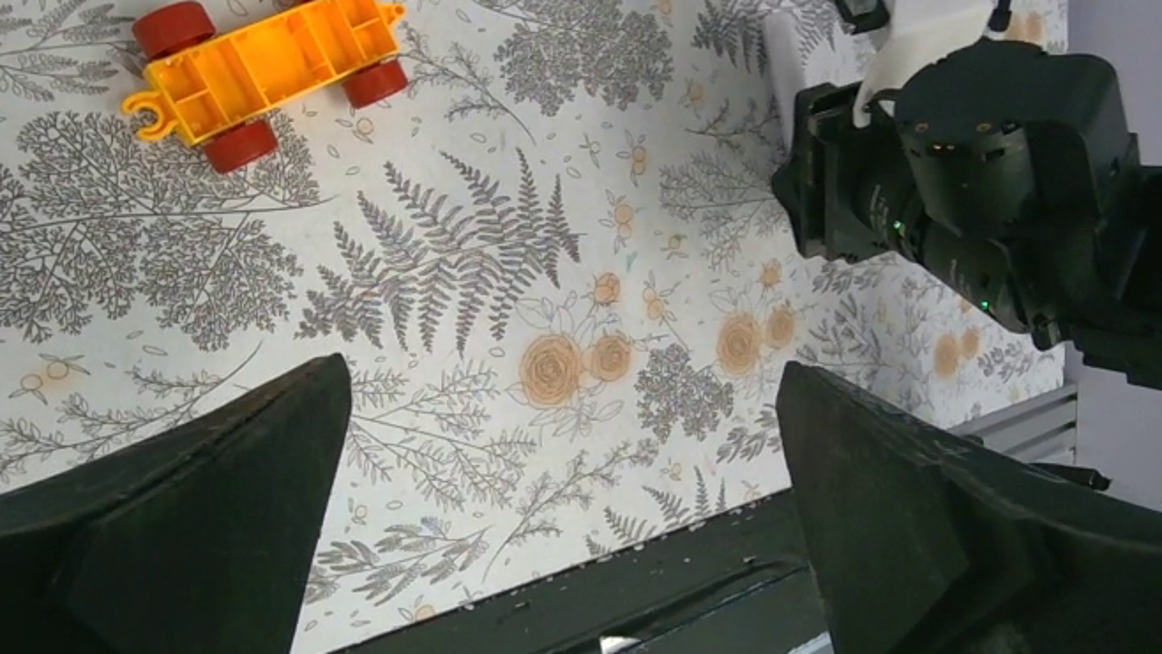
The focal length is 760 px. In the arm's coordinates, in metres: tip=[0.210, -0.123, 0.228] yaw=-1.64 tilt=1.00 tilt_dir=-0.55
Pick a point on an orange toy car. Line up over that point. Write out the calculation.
Orange toy car: at (265, 57)
Spot straight below the gripper: (274, 317)
Error right in the image ≈ -0.007 m
Error up in the image ≈ 0.106 m
Image right, in the arm's axes = (cos(yaw), sin(yaw)) = (cos(-1.64), sin(-1.64)) = (-0.069, -0.998)
Image up, in the arm's axes = (-sin(yaw), cos(yaw)) = (0.998, -0.069)
Move = error right × image right + error up × image up = -0.007 × (-0.069, -0.998) + 0.106 × (0.998, -0.069) = (0.106, 0.000) m
Target = tip + move = (0.210, -0.123) + (0.106, 0.000) = (0.316, -0.123) m
Length of the move = √(0.106² + 0.000²) = 0.106 m
Lined up already (within 0.02 m)? 0.106 ≥ 0.02, so no
